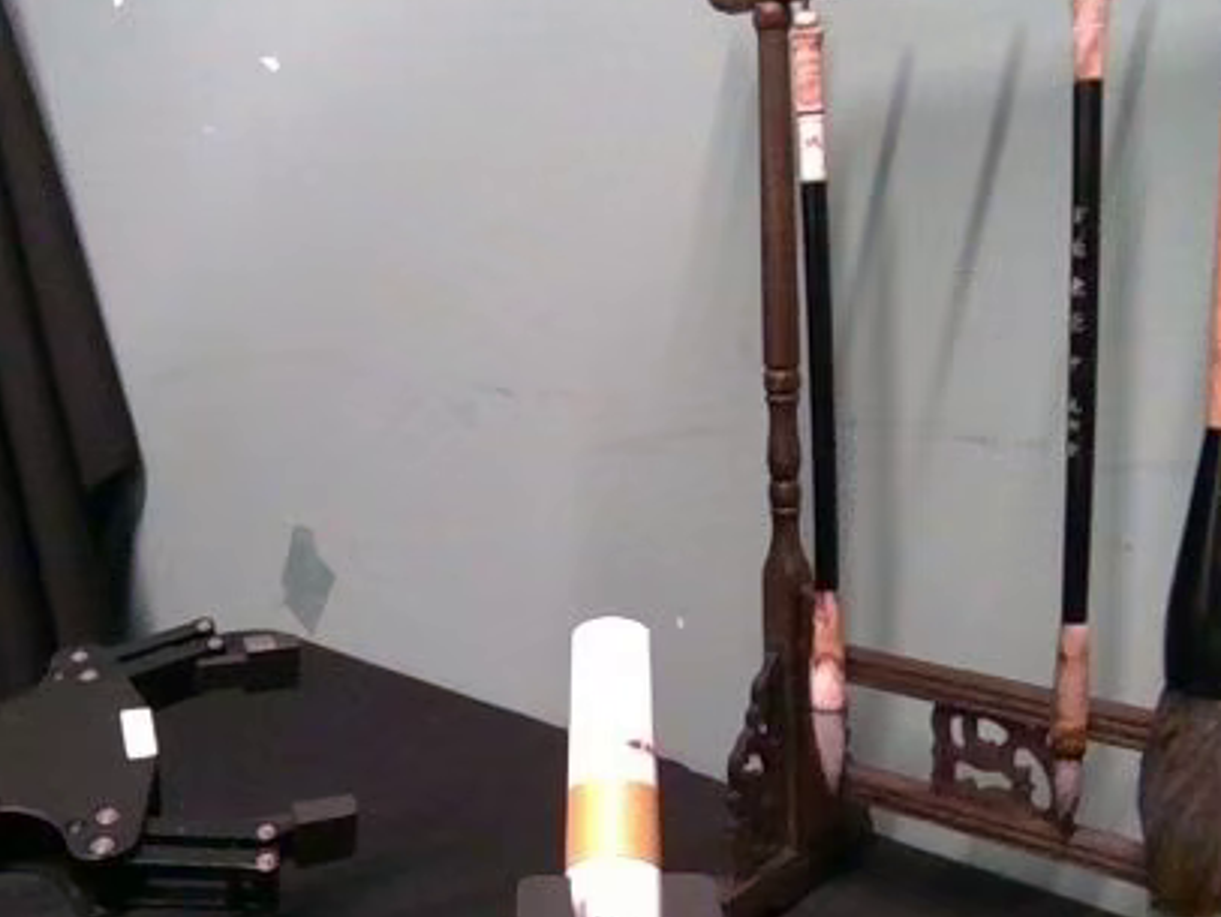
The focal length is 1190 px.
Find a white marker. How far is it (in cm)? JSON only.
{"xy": [612, 696], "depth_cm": 17.4}
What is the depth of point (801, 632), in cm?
42.8
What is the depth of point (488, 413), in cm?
63.6
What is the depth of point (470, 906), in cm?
47.7
